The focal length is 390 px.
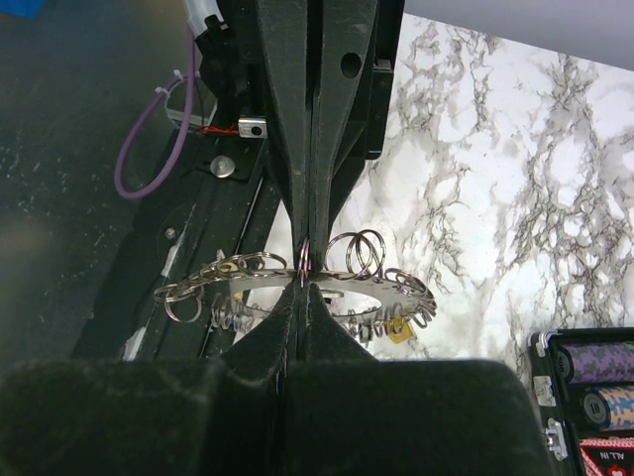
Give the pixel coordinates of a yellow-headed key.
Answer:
(399, 330)

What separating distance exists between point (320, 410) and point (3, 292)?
0.51 m

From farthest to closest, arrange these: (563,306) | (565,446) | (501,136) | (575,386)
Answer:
(501,136) → (563,306) → (575,386) → (565,446)

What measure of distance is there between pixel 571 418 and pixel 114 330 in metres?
0.47

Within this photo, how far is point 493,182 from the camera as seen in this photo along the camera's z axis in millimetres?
500

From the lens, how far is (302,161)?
0.507 feet

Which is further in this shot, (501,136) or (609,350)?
(501,136)

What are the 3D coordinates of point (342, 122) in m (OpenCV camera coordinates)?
(0.009, -0.047, 0.154)

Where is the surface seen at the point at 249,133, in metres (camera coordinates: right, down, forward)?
(-0.039, -0.059, 0.213)

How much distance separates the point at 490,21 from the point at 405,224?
381 mm

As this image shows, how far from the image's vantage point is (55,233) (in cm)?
43.6

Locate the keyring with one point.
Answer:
(347, 285)

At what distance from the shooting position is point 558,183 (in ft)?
1.66

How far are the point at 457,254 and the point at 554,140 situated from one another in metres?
0.23

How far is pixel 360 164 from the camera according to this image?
0.672ft

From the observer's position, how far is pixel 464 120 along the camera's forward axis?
1.742ft

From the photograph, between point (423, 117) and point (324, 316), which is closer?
point (324, 316)

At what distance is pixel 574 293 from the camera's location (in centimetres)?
45.5

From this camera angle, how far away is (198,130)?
48.9cm
